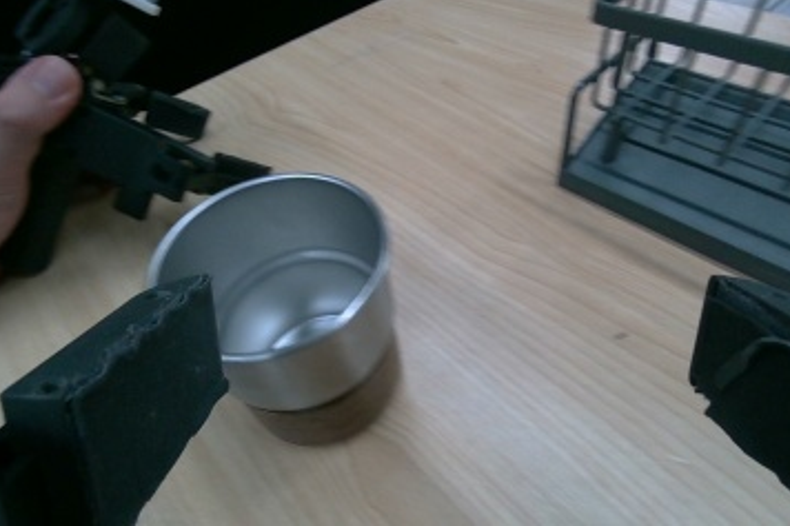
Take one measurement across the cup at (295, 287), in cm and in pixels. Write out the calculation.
Real size ≈ 10.8 cm
Opposite edges: (223, 191), (384, 406)
Size in pixels = √((384 − 223)² + (406 − 191)²) = 269 px
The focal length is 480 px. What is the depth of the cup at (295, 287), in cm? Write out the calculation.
Depth = focal length × real size ÷ size in pixels = 480 × 10.8 ÷ 269 = 19.3 cm
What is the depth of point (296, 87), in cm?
38.7
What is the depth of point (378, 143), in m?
0.33
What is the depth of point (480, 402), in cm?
20.2
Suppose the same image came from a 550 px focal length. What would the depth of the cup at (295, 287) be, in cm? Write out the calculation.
Depth = focal length × real size ÷ size in pixels = 550 × 10.8 ÷ 269 = 22.1 cm
